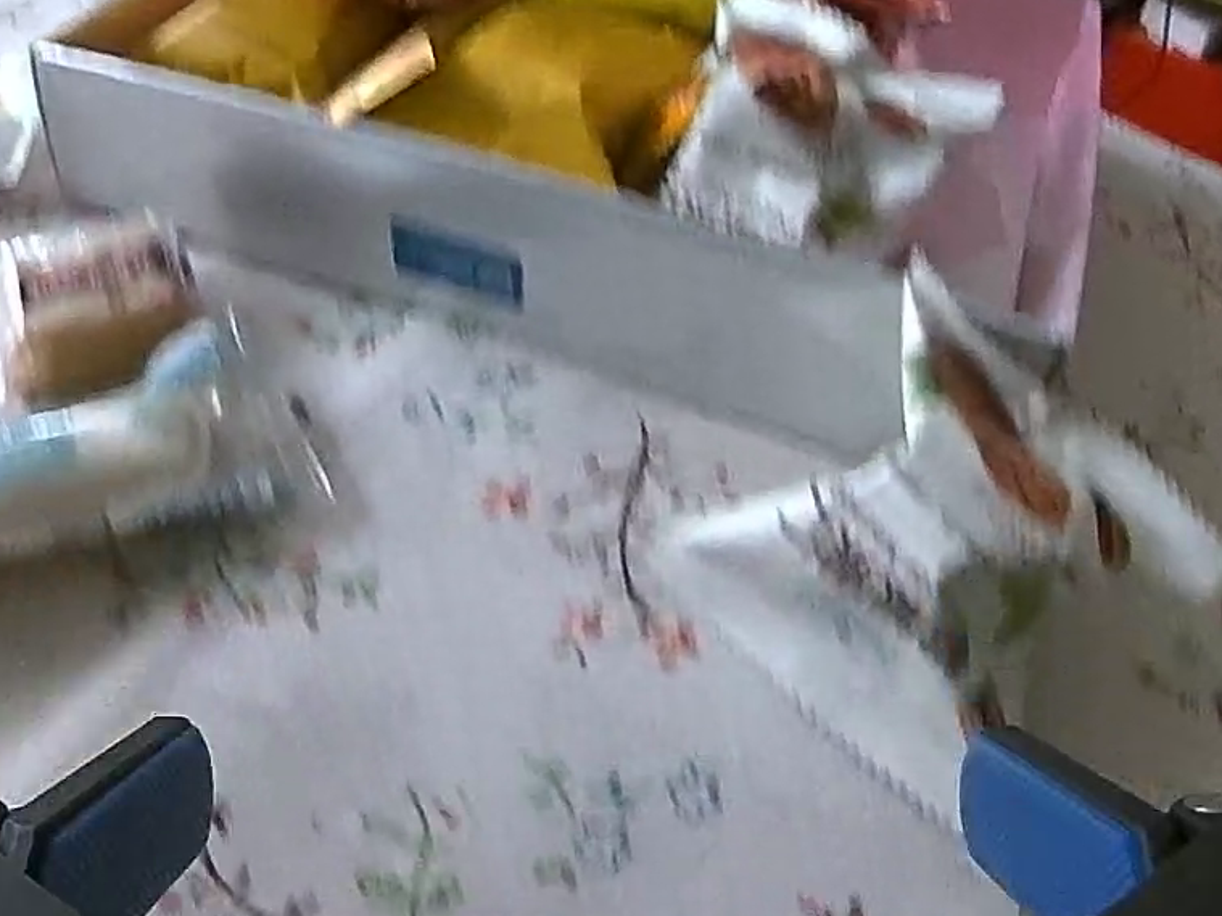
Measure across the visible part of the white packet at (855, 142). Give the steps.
True size ~ 5.2 cm
Opposite edges: (704, 93), (941, 170)
Apparent size = sqrt((941 - 704)**2 + (170 - 93)**2) = 249 px
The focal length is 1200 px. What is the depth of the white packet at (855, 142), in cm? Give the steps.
Depth = focal length * true size / apparent size = 1200 * 5.2 / 249 = 25.1 cm
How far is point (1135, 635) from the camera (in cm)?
23.0
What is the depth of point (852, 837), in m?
0.191
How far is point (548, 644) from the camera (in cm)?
21.2
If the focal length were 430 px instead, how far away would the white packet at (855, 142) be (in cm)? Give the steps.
Depth = focal length * true size / apparent size = 430 * 5.2 / 249 = 9.0 cm
